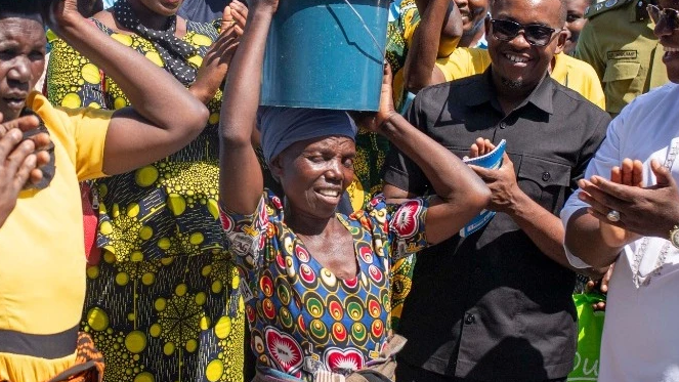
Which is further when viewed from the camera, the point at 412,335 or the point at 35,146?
the point at 412,335

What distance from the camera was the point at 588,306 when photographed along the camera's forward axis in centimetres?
482

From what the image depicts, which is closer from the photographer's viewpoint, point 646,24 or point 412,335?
point 412,335

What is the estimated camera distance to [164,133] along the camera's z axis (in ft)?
11.3

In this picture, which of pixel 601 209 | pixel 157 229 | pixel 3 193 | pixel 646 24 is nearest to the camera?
pixel 3 193

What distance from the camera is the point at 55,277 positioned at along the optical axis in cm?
304

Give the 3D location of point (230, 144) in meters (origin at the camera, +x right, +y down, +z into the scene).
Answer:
(-0.30, -0.13, 3.55)

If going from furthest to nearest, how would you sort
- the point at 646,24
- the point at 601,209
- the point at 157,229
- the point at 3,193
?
the point at 646,24 > the point at 157,229 > the point at 601,209 > the point at 3,193

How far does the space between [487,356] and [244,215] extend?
103 cm

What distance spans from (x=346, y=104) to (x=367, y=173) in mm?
866

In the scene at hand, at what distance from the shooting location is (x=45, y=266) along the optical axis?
9.91 feet

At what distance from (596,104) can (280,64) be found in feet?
5.55

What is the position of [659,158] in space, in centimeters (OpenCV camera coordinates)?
(92, -10, 379)

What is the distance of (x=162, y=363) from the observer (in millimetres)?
4302

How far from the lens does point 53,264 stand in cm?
304

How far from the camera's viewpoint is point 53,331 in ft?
9.98

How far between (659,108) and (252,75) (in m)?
1.23

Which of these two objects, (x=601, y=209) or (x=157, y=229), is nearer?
(x=601, y=209)

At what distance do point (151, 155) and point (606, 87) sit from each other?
10.6 ft

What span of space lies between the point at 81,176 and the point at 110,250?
29.9 inches

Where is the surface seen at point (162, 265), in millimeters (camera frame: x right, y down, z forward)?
(-593, 250, 4251)

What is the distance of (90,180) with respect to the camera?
13.4 feet

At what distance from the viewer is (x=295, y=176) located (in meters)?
3.86
